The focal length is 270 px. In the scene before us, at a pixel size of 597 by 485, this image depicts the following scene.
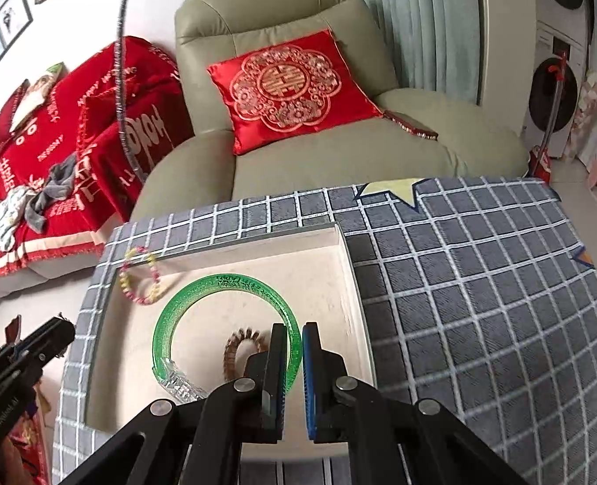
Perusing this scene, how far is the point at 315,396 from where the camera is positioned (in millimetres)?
71

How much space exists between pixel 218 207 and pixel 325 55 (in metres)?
0.63

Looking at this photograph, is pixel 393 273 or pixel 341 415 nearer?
pixel 341 415

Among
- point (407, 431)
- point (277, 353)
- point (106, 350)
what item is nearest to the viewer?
point (407, 431)

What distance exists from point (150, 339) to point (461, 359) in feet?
1.06

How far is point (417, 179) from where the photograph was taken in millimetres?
343

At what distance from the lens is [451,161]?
0.49m

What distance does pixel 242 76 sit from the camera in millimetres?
678

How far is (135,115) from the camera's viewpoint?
0.79m

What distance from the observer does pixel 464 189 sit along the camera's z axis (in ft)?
1.05

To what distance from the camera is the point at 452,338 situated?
208mm

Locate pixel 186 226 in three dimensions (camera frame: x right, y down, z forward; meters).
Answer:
(-0.164, -0.026, 0.374)

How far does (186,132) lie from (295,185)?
86.1 centimetres

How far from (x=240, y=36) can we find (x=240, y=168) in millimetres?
558

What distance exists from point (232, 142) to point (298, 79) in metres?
0.28

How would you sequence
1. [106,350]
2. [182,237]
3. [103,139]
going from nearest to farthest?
[106,350]
[182,237]
[103,139]

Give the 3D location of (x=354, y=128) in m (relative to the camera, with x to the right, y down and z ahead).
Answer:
(0.141, -0.290, 0.632)

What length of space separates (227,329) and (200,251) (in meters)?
0.09

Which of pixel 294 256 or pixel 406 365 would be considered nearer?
pixel 406 365

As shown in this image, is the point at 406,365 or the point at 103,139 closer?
the point at 406,365

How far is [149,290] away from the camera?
30.4 cm

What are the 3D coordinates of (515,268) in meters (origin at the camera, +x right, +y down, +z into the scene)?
(0.247, 0.023, 0.234)

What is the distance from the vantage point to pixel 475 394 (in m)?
0.17
